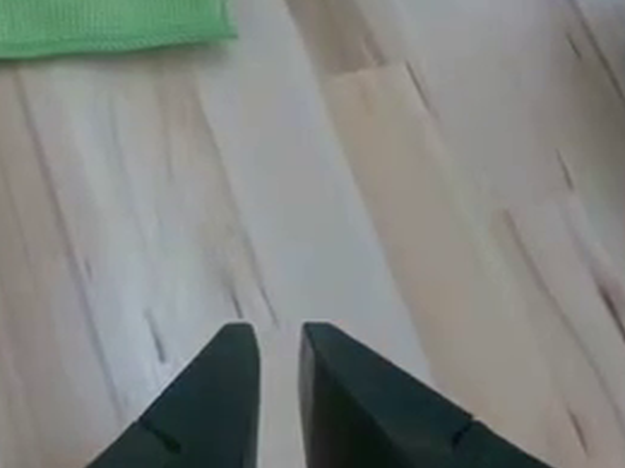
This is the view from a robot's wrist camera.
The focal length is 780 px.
### is pixel x=263, y=330 more distant from the lens than pixel x=203, y=370
yes

### I'd like the distance from the camera to pixel x=219, y=272. [inches] Reply in plain English.
The distance from the camera to pixel x=219, y=272 comes out to 9.2 inches.

### Could you check if pixel x=61, y=301 is closer to the camera than 3.5 inches?
no

### Find the real distance, not the image one, between pixel x=56, y=243 and pixel x=203, y=370. [inches] Reply in plain English.
As the crow flies, pixel x=56, y=243 to pixel x=203, y=370 is 5.6 inches.

### Pick the farther one: pixel x=294, y=325 or pixel x=354, y=442. Reply in plain English.
Depth comparison of pixel x=294, y=325 and pixel x=354, y=442: the farther is pixel x=294, y=325.

### Pixel x=56, y=243 is how far from the camera? [inches] Reply in plain English.
The estimated depth of pixel x=56, y=243 from the camera is 8.5 inches.

